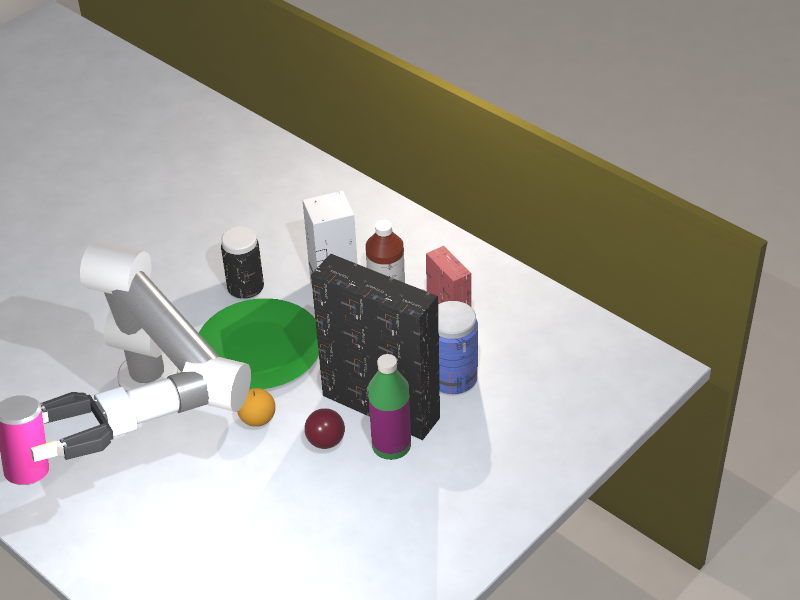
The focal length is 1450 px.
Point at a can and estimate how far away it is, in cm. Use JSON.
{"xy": [21, 440], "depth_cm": 208.5}
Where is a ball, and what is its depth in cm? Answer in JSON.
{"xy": [324, 428], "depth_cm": 235.1}
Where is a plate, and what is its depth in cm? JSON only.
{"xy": [265, 339], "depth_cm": 257.8}
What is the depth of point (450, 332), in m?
2.372
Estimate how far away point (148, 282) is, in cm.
227.5
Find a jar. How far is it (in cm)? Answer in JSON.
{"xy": [457, 347], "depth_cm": 238.9}
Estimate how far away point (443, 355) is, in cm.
240.6
